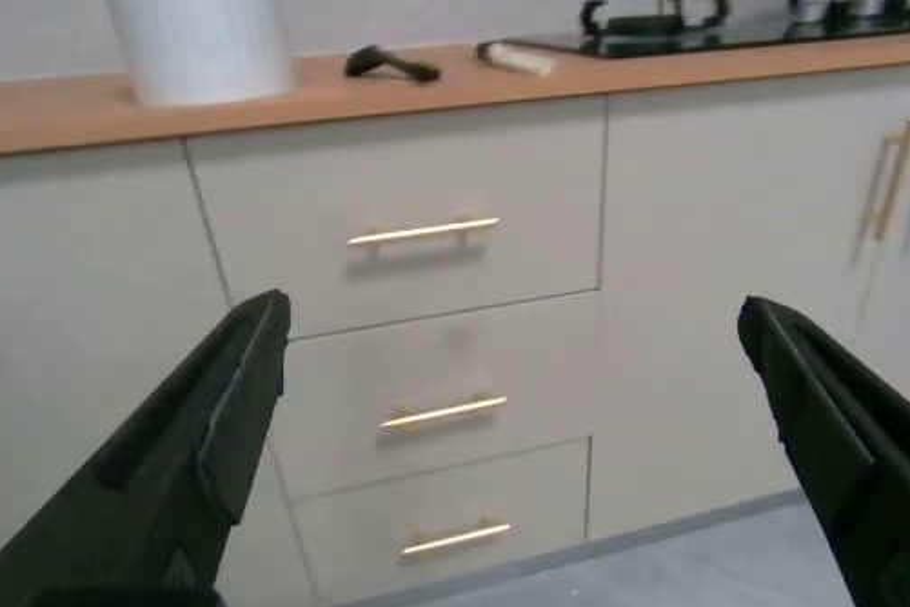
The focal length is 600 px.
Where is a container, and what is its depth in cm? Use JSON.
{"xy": [200, 44], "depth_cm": 49.7}
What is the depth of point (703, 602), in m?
0.887
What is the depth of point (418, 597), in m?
0.915
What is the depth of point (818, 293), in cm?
82.3
